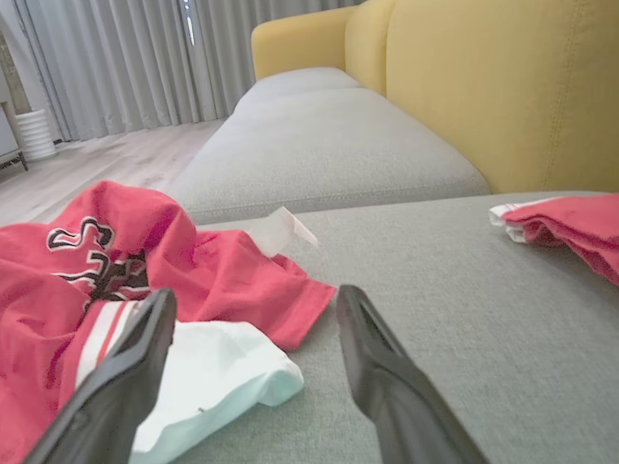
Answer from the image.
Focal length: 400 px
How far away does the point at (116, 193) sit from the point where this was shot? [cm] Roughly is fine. 28cm
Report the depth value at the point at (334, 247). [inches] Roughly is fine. 15in
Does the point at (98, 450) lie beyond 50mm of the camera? Yep
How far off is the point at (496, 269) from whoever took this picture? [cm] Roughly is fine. 32cm
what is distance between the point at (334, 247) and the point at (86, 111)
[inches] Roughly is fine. 157in
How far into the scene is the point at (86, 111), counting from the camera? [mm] 3562mm
